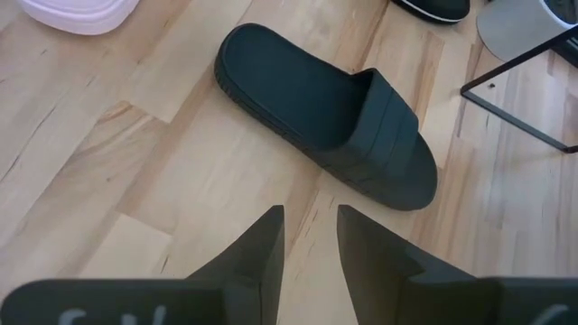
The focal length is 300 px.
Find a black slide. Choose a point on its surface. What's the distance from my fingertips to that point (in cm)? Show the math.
Where the fingertips would meet: pixel (315, 215), depth ≈ 10.9 cm
Black slide: pixel (338, 112), depth ≈ 26.8 cm
Ahead = object depth - fingertip depth = 26.8 - 10.9 = 15.9 cm
Right of the fingertips ≈ 3.6 cm
Down from the fingertips ≈ -6.7 cm
Straight-line distance = √(ahead² + right² + down²) = √(15.9² + 3.6² + (-6.7)²) = 17.6 cm
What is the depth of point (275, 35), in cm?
26.5
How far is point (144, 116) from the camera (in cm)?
23.8
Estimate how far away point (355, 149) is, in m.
0.231
